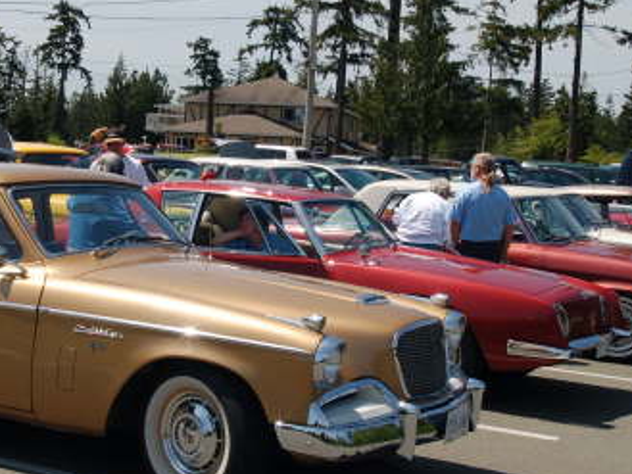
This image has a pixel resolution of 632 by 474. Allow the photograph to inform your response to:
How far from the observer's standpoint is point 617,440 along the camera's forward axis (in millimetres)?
7875

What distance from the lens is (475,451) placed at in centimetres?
726

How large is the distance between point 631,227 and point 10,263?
9574 mm

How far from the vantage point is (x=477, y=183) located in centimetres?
1061

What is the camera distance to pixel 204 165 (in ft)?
61.1

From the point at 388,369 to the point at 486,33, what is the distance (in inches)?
1868

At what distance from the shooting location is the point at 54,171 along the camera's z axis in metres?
6.58

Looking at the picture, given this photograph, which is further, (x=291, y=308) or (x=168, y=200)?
(x=168, y=200)

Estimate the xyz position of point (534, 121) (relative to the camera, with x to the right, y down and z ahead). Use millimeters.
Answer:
(11138, -5908, 57589)

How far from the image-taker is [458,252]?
10.5 metres

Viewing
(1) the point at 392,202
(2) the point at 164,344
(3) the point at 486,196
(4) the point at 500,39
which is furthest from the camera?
(4) the point at 500,39

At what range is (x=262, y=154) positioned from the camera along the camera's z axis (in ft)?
95.8

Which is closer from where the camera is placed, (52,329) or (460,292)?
(52,329)

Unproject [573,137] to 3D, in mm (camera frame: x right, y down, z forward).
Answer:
(10971, -4296, 48413)

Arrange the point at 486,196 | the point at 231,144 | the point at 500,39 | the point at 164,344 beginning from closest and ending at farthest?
the point at 164,344 → the point at 486,196 → the point at 231,144 → the point at 500,39

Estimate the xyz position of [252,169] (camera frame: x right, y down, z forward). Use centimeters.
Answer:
(-102, -108, 1770)

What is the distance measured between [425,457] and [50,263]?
2650 millimetres

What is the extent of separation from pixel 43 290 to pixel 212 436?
121 cm

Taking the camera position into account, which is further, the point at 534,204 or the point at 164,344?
the point at 534,204

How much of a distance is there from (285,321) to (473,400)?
4.14 feet

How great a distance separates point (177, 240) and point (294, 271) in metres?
1.97

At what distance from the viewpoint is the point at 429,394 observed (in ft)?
19.1

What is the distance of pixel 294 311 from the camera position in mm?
5492
